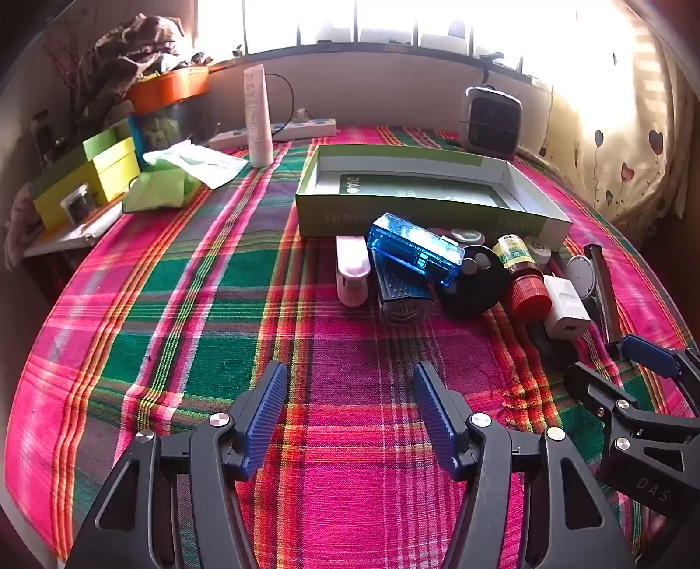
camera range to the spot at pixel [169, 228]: 22.8cm.
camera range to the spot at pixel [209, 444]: 6.0cm.
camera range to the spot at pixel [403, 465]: 9.5cm.
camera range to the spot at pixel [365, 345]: 13.7cm.
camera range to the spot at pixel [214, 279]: 17.2cm.
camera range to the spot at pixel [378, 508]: 8.2cm.
